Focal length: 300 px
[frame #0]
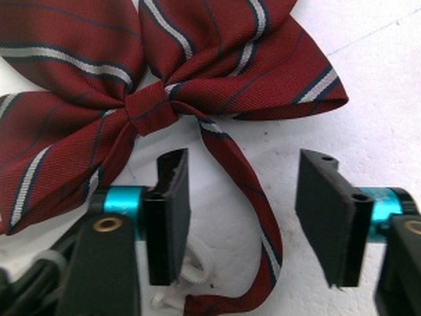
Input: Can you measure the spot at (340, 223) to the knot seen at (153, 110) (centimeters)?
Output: 7.6
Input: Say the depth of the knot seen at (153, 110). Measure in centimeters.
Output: 11.4
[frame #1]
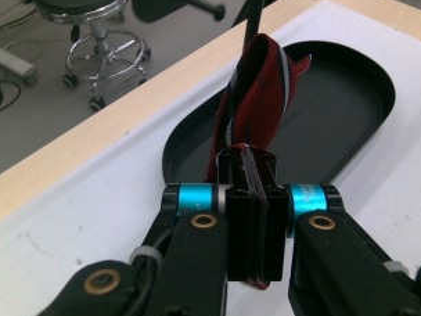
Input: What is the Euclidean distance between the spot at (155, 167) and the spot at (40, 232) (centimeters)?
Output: 12.6
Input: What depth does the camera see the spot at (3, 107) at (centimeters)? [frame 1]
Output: 132.1
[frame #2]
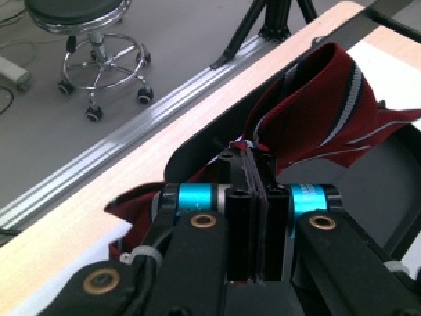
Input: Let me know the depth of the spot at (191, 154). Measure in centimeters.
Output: 10.4
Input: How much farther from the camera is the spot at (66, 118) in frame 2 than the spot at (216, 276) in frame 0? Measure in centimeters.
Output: 112.6
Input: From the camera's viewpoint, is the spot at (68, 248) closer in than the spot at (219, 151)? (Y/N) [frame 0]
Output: Y
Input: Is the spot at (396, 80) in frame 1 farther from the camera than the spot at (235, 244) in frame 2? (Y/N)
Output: Y
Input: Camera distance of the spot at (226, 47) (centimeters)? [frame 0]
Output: 11.0
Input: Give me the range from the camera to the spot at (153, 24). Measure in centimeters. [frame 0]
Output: 12.1
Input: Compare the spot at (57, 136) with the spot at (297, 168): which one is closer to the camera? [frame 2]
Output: spot at (297, 168)
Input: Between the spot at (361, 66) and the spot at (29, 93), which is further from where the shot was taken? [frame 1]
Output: spot at (29, 93)
